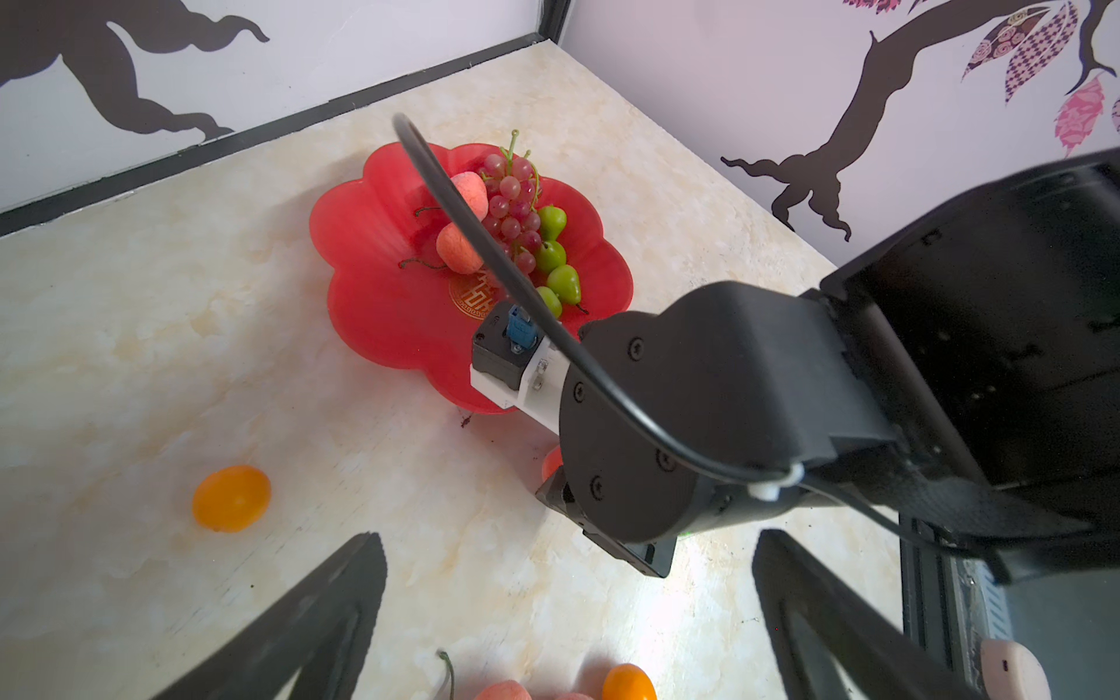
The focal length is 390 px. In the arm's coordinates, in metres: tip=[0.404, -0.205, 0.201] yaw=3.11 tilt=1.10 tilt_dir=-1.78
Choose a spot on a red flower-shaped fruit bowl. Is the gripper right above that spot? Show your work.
Red flower-shaped fruit bowl: at (346, 242)
Going straight down, the gripper lands at: (465, 596)
Gap right in the picture ≈ -0.118 m
Gap up in the picture ≈ 0.202 m
Picture right, in the arm's axes = (cos(yaw), sin(yaw)) = (cos(3.11), sin(3.11)) = (-1.000, 0.032)
Picture up, in the arm's axes = (-sin(yaw), cos(yaw)) = (-0.032, -1.000)
Move = gap right * picture right + gap up * picture up = -0.118 * (-1.000, 0.032) + 0.202 * (-0.032, -1.000) = (0.112, -0.206) m
Goal = tip + move = (0.404, -0.205) + (0.112, -0.206) = (0.516, -0.411) m
Distance to move = sqrt(0.112^2 + (-0.206)^2) = 0.234 m
Lined up (within 0.02 m)? 0.234 >= 0.02, so no
